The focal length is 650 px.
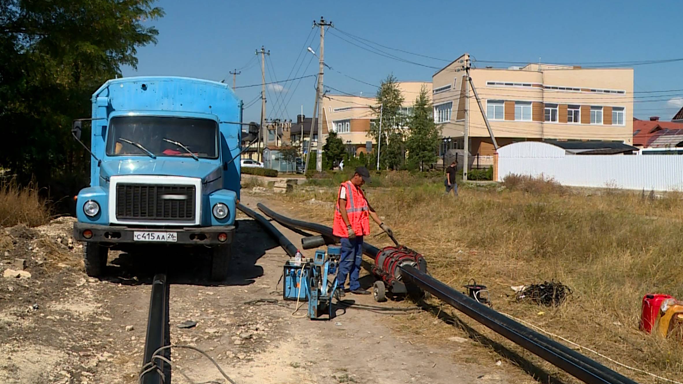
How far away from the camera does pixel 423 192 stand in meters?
20.7

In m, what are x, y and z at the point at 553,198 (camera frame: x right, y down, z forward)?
(7.78, 0.23, 23.81)

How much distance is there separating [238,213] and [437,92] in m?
50.3

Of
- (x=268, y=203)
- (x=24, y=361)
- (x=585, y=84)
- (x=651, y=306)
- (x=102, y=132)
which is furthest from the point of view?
(x=585, y=84)

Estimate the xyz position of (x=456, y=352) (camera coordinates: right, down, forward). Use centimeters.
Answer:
(113, 157, 633)

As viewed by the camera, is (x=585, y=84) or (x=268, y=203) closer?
(x=268, y=203)

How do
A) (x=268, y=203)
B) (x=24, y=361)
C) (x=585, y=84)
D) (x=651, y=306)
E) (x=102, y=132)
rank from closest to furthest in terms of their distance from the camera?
(x=24, y=361) < (x=651, y=306) < (x=102, y=132) < (x=268, y=203) < (x=585, y=84)

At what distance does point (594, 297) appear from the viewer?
7.81 metres

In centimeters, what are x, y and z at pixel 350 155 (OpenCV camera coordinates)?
(97, -419, 7407)

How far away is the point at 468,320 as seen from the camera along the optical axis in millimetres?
7427

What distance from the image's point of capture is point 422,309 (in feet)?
26.3

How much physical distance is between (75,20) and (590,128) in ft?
186

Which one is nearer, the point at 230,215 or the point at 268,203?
the point at 230,215

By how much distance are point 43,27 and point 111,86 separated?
6081 millimetres

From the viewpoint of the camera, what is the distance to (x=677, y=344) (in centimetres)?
596

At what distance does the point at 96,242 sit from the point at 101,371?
3.69 meters

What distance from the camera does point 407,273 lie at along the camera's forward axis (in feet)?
26.2

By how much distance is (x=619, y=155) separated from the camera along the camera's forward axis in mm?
33629

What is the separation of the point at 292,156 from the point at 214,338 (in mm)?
57053

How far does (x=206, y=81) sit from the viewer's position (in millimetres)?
10933

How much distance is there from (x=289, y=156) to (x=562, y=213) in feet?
163

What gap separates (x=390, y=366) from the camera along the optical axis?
19.5ft
